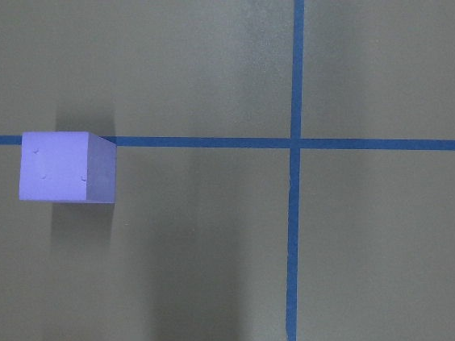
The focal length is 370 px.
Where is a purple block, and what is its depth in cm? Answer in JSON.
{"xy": [65, 167], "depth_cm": 32.2}
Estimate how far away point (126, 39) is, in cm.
38.9
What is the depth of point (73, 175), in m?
0.32
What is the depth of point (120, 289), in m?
0.37
